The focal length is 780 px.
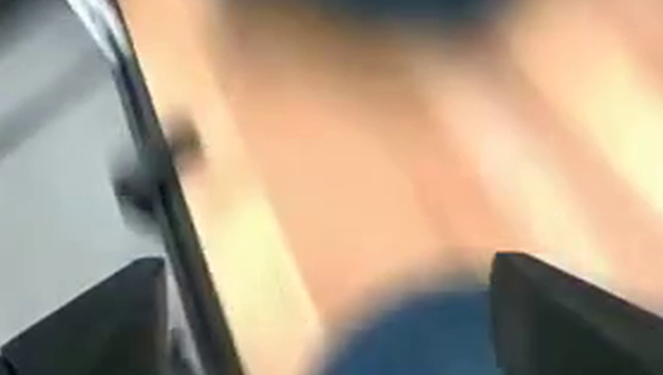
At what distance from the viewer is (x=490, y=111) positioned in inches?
14.45

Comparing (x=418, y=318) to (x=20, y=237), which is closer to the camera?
(x=418, y=318)

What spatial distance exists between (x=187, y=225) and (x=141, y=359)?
33.7cm

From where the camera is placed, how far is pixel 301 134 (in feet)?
1.356

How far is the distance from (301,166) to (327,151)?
16mm

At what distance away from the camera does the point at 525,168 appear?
13.58 inches

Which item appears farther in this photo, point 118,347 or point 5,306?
point 5,306

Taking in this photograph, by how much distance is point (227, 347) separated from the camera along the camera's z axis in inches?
14.58

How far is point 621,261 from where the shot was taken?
30.8 cm

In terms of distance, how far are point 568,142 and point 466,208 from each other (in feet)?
0.170

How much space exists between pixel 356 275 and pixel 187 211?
11.7 cm

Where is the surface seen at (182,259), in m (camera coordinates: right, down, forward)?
(-0.081, 0.038, 0.410)

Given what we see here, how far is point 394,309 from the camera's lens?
1.049 feet

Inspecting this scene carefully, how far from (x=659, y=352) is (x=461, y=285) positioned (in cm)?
24.9

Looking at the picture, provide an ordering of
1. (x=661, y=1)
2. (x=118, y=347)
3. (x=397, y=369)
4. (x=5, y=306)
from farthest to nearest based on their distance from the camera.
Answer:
(x=5, y=306)
(x=661, y=1)
(x=397, y=369)
(x=118, y=347)

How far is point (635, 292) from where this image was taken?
0.300 metres

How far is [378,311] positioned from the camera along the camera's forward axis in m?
0.321

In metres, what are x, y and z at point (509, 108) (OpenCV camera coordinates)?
(0.080, -0.037, 0.363)

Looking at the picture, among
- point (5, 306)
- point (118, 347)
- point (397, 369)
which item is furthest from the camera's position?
point (5, 306)

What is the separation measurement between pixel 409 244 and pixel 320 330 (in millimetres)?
55

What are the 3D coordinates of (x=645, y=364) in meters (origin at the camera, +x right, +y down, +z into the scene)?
(0.029, 0.016, 0.075)

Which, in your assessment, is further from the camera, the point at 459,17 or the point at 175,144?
the point at 175,144

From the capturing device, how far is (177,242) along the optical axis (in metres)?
0.417
